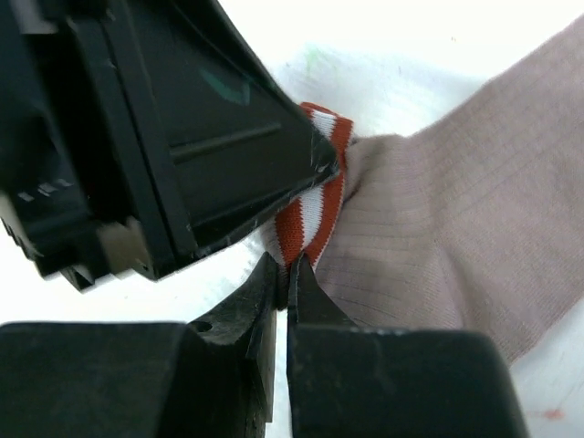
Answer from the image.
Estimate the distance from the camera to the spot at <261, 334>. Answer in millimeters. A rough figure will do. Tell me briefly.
The depth is 69 millimetres.
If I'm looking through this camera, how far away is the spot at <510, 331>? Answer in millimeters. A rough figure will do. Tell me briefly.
Estimated at 129 millimetres.
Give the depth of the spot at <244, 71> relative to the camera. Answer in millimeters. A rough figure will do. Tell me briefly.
Around 101 millimetres.
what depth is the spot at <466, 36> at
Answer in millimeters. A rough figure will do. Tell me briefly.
The spot at <466, 36> sits about 149 millimetres away.
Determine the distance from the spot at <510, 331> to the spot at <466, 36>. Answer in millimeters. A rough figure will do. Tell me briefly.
They're about 119 millimetres apart.
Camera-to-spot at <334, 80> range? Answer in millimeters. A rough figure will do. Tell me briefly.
Somewhere near 169 millimetres.
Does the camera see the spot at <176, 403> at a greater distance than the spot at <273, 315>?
No.
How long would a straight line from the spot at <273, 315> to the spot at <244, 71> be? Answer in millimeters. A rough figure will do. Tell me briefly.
About 67 millimetres apart.
